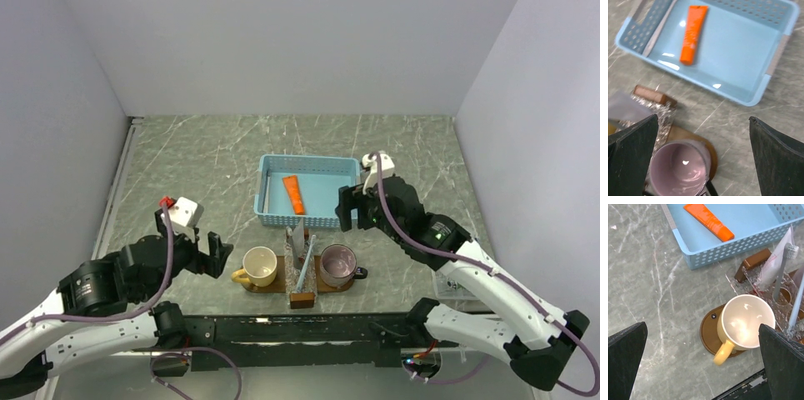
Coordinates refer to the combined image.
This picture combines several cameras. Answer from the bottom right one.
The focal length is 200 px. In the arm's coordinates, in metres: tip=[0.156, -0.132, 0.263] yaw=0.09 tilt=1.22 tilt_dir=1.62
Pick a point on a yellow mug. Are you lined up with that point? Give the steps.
Yellow mug: pixel (745, 323)
Where the gripper would land if it went straight down: (690, 355)
Error right in the image ≈ 0.099 m
Error up in the image ≈ 0.056 m
Image right, in the arm's axes = (cos(yaw), sin(yaw)) = (cos(0.09), sin(0.09)) = (0.996, 0.090)
Image up, in the arm's axes = (-sin(yaw), cos(yaw)) = (-0.090, 0.996)
Move = error right × image right + error up × image up = 0.099 × (0.996, 0.090) + 0.056 × (-0.090, 0.996) = (0.094, 0.065) m
Goal = tip + move = (0.156, -0.132) + (0.094, 0.065) = (0.250, -0.067) m
Distance to move = √(0.094² + 0.065²) = 0.114 m
Lined up (within 0.02 m)? 0.114 ≥ 0.02, so no
